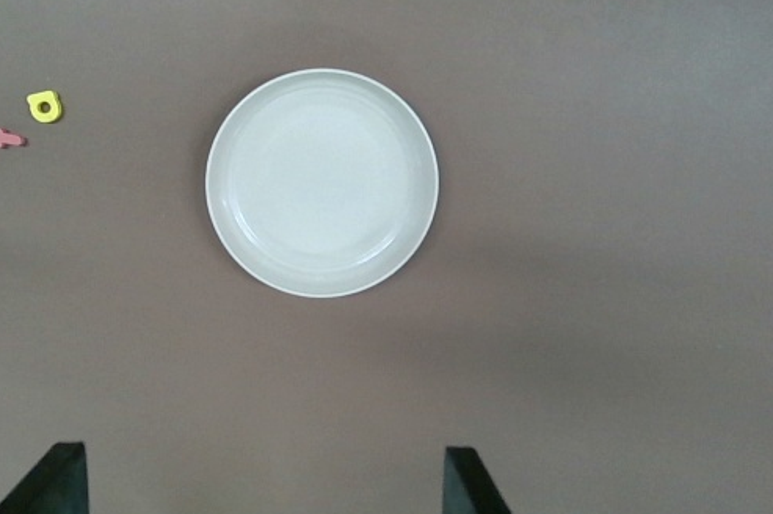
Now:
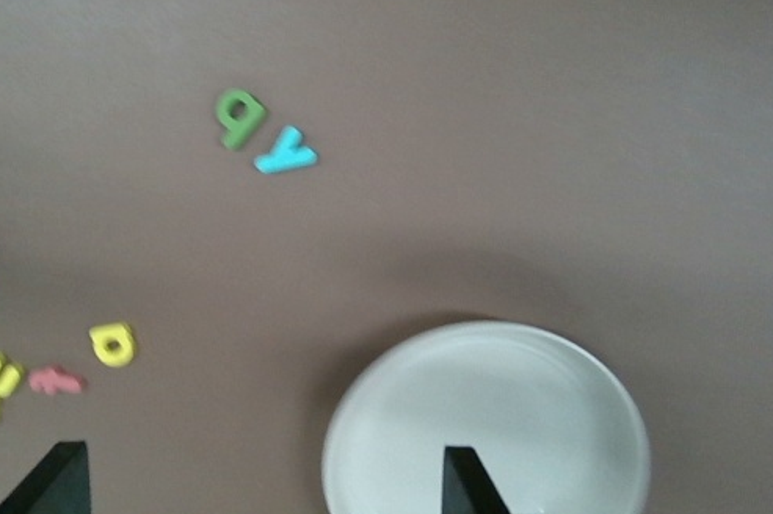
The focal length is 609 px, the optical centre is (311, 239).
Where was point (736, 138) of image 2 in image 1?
out of view
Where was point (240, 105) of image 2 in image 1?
out of view
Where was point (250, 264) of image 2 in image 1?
[143, 37]
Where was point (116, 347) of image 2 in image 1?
[47, 108]
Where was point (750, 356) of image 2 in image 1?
[516, 100]
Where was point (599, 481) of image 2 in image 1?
[409, 197]
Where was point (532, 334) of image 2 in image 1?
[350, 79]
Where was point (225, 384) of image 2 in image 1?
[131, 136]
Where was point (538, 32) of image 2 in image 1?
out of view
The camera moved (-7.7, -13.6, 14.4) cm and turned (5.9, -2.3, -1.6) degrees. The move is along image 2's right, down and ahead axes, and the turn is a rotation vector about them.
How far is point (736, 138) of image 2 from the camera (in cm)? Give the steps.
Match in image 1: out of view, so can't triangulate
Depth: about 35.7 cm
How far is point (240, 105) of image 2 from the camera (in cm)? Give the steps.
Match in image 1: out of view, so can't triangulate
Depth: about 36.6 cm
